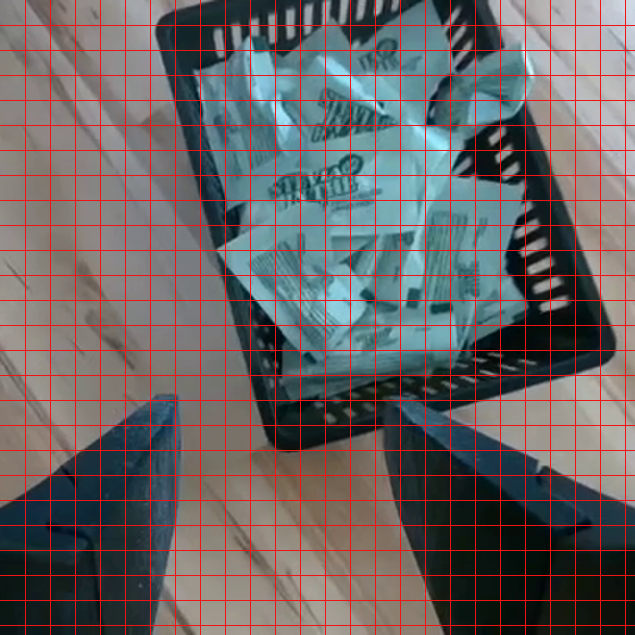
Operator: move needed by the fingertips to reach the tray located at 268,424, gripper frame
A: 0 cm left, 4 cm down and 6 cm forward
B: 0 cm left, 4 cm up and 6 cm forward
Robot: A
